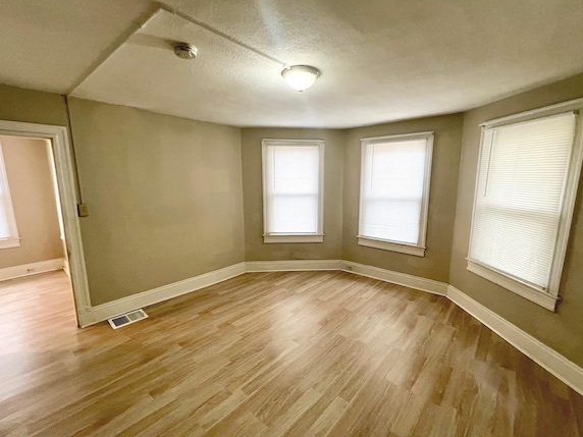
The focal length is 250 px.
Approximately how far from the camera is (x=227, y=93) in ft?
7.92

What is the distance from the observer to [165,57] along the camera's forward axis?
172cm

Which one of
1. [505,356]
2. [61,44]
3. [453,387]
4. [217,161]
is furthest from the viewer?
[217,161]

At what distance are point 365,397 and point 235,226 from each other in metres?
3.03

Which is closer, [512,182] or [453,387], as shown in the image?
[453,387]

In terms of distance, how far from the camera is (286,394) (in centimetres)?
183

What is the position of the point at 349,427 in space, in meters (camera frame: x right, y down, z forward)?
(0.38, 1.36, 1.58)

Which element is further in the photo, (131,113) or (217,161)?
(217,161)

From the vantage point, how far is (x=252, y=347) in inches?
93.2

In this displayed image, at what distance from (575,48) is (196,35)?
232 cm

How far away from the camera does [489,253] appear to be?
271 cm

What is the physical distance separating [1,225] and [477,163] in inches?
274

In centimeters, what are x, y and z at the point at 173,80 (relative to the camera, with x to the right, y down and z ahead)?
(-98, -115, 211)

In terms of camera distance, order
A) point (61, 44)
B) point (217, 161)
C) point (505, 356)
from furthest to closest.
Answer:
point (217, 161), point (505, 356), point (61, 44)

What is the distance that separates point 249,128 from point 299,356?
337cm

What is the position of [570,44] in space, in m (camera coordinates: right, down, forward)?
(1.69, -1.06, 1.51)

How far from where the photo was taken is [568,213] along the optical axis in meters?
1.98

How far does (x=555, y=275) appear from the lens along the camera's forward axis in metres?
2.05

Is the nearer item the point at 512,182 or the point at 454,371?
the point at 454,371

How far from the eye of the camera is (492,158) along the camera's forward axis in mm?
2675

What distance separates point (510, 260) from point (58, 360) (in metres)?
4.39

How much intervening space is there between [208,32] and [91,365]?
2760mm

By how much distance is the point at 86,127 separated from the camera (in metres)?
2.65
